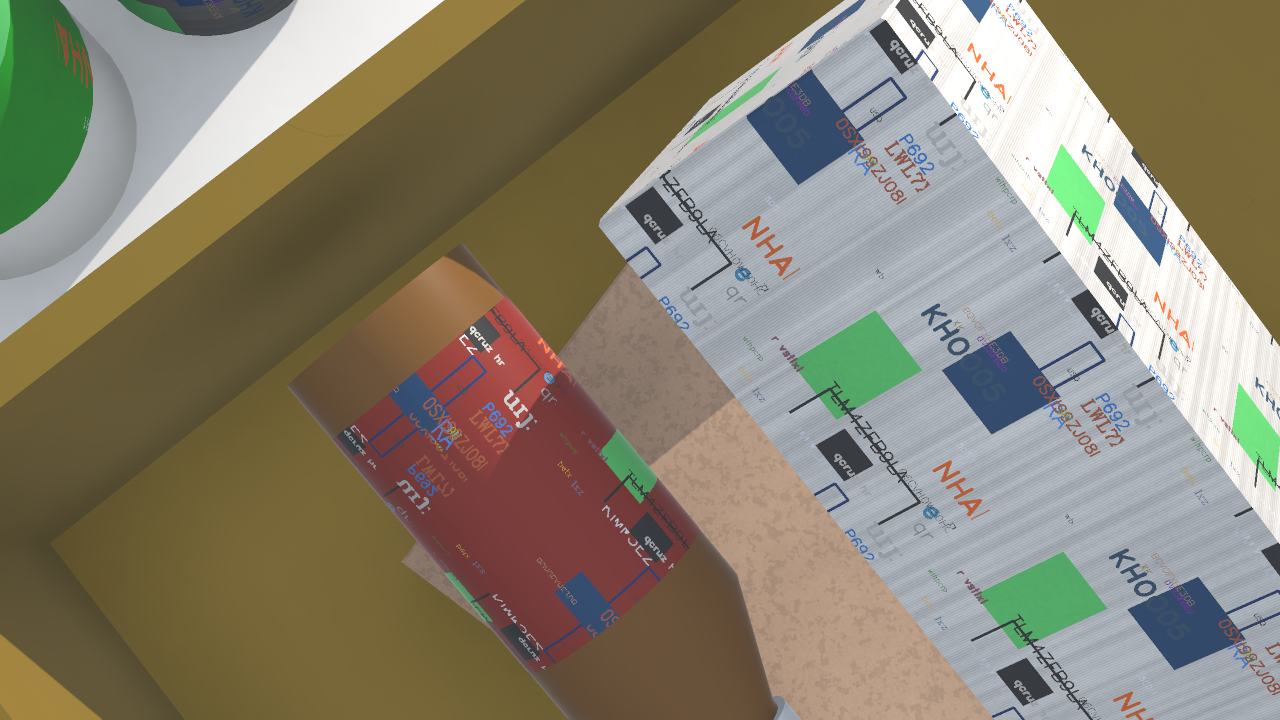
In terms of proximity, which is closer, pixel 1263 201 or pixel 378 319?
pixel 378 319

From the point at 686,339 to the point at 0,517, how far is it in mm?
165

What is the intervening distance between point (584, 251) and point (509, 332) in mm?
95

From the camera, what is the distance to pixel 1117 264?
0.333m

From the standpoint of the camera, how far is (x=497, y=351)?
15.36 inches

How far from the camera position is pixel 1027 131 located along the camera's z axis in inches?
13.04

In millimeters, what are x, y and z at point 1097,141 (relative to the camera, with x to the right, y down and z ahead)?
(88, -42, 358)

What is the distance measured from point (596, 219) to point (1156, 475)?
0.199 m

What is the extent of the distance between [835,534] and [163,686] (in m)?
0.175

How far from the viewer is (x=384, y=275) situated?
481mm

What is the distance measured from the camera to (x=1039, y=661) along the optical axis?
353 mm

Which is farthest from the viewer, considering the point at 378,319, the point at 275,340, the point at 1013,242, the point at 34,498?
the point at 275,340

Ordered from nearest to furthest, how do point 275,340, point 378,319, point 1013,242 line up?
point 1013,242, point 378,319, point 275,340

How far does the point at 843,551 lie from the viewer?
0.442 metres

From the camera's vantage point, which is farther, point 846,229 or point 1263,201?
point 1263,201

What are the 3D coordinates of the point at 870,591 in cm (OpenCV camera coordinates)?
(5.5, 5.5, 44.0)

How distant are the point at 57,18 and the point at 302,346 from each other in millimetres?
103

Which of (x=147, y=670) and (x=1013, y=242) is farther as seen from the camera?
(x=147, y=670)

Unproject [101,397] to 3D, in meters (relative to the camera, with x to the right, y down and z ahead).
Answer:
(-0.117, 0.008, 0.402)

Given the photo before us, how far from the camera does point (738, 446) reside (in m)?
0.445

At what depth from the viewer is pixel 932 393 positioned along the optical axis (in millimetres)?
335

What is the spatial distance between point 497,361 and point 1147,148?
0.201 metres

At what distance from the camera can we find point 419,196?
44.2cm
